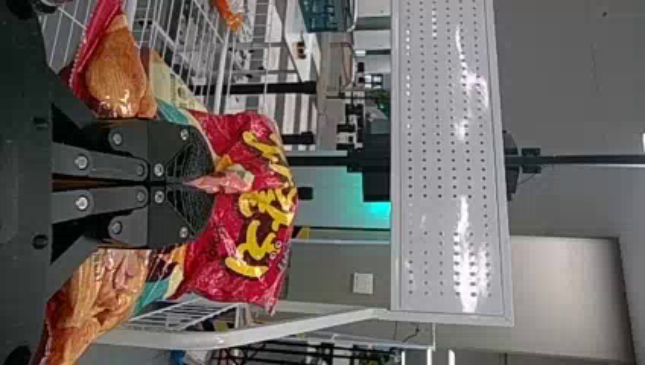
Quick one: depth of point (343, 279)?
It's about 2170 mm away.
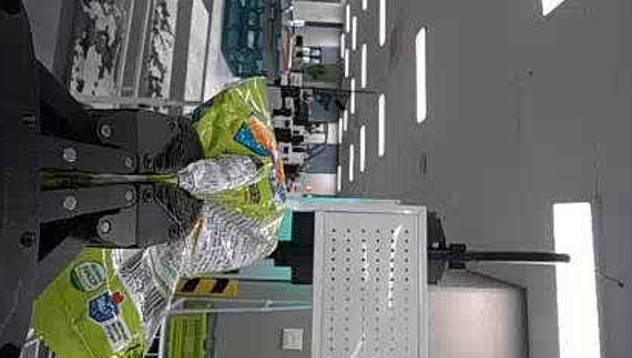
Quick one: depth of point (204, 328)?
It's about 1816 mm away.
